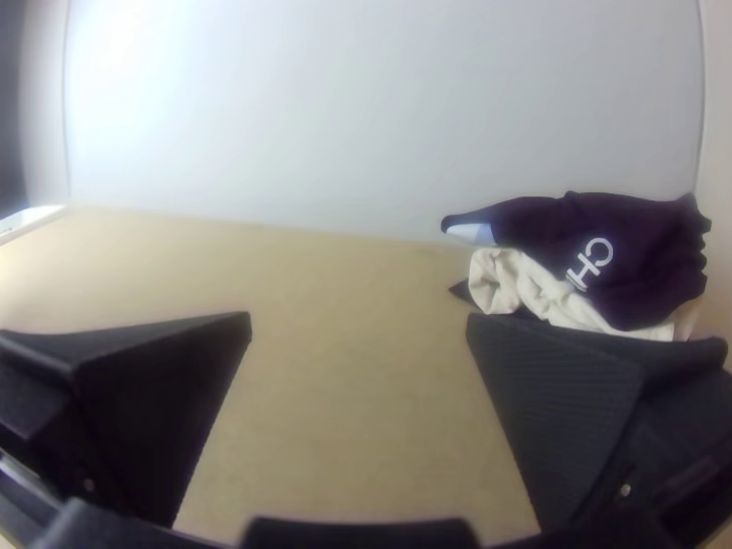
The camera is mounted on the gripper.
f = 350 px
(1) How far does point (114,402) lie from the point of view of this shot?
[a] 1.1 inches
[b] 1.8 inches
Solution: [b] 1.8 inches
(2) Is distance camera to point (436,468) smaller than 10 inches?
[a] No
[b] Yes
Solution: [b] Yes
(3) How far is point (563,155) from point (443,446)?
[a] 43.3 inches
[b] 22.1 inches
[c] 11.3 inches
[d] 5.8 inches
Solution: [b] 22.1 inches
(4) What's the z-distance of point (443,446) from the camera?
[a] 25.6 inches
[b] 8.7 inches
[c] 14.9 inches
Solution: [b] 8.7 inches
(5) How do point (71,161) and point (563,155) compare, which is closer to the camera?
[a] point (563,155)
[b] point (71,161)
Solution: [a] point (563,155)
